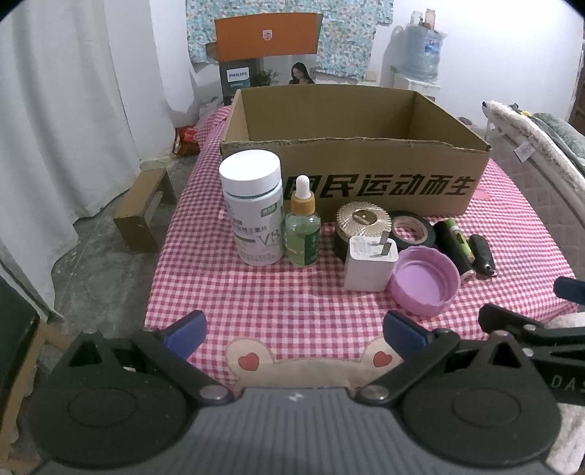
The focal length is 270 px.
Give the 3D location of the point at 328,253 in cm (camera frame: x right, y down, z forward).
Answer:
(3.3, 0.4, 28.2)

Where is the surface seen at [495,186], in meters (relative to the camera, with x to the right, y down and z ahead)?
(0.352, -0.110, 0.379)

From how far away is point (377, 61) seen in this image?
1.488m

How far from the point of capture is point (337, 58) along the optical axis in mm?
1467

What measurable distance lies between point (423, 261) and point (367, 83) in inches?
71.57

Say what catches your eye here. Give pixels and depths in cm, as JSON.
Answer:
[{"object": "table", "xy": [226, 293], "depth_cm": 25.0}, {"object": "white charger", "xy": [369, 266], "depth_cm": 22.4}, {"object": "dropper bottle", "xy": [302, 234], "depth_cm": 23.6}, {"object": "open cardboard box", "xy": [366, 176], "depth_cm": 26.4}, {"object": "white bottle", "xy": [254, 211], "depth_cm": 21.7}, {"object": "purple lid", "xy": [426, 278], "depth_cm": 25.3}]

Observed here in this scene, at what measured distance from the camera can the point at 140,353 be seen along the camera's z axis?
0.232ft

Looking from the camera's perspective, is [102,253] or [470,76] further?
[470,76]

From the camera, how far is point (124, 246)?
2.942ft

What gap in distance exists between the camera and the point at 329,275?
263 mm

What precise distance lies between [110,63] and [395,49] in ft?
5.634

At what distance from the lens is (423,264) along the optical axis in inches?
10.30

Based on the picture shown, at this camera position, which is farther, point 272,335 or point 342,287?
point 342,287

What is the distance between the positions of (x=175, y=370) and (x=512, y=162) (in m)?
0.921

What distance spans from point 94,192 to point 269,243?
1.180 meters

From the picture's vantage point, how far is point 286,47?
934 millimetres

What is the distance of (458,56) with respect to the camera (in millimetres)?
1332
